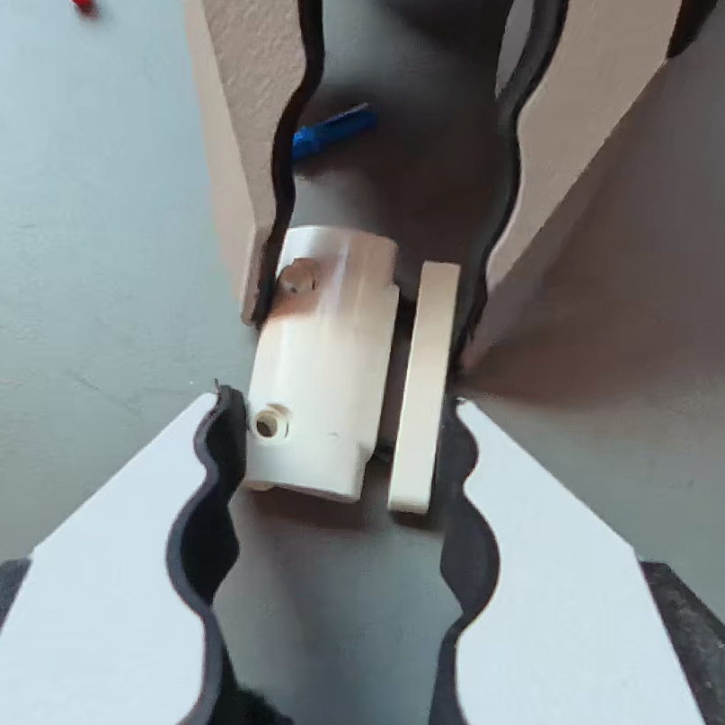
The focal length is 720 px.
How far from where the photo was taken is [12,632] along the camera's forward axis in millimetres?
78

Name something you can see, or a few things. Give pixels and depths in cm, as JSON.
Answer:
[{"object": "thin white plate", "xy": [424, 388], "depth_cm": 15.3}, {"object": "white curved panel", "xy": [321, 369], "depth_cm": 14.8}]

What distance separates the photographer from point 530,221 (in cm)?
13.8

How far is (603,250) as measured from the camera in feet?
0.572

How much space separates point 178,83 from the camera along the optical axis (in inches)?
7.17

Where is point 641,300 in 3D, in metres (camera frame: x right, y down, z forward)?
(0.063, -0.012, 0.170)

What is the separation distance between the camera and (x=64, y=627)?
0.257 ft

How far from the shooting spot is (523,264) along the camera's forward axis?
143 millimetres

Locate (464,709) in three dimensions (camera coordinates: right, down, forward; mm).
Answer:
(11, 36, 69)

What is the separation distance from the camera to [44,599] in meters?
0.083

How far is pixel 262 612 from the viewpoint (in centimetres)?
13.6
